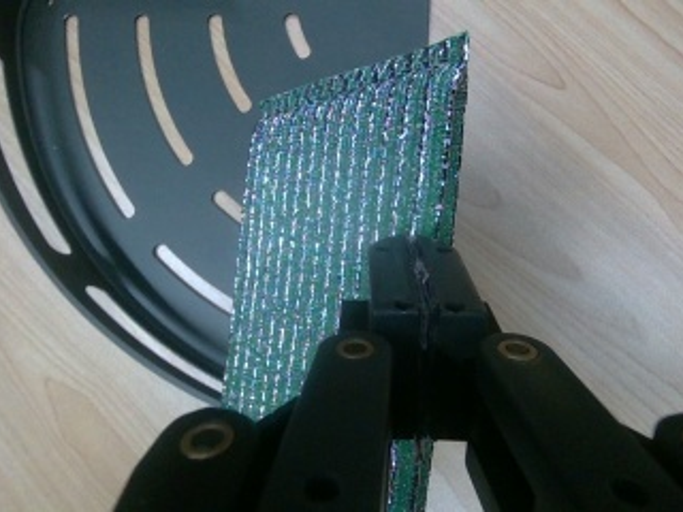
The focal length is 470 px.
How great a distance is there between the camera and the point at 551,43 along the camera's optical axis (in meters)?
0.221

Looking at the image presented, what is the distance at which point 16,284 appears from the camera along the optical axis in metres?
0.248

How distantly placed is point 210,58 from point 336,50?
0.216 feet

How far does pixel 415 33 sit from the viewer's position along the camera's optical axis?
229 millimetres

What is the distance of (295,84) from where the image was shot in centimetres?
23.5

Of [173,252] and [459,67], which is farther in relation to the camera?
[173,252]

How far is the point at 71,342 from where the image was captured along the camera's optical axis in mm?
242

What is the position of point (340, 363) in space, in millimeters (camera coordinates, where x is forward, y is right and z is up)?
(70, 0, -16)

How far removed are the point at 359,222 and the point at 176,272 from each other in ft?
0.424

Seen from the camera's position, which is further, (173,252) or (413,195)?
(173,252)

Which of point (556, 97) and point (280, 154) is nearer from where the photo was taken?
point (280, 154)

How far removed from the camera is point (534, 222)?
8.50 inches

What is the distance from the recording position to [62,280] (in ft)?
0.671

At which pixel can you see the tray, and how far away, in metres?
(112, 161), 0.246 metres

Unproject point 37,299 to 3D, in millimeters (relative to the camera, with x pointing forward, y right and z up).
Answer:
(246, -157, -23)

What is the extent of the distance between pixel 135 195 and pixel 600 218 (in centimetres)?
23.0

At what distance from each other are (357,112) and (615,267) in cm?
14.6

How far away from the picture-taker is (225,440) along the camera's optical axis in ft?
0.192
